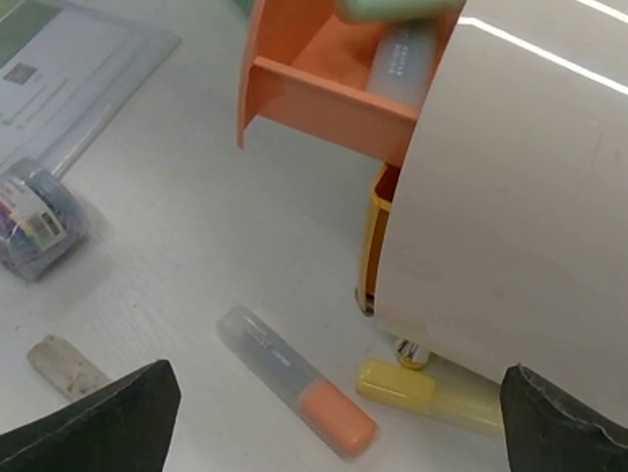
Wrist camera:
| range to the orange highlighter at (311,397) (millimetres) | 364 |
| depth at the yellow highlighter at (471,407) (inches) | 14 |
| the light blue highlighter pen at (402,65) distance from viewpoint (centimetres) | 24 |
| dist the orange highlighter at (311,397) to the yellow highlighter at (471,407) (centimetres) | 9 |
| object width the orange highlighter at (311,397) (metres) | 0.03 |
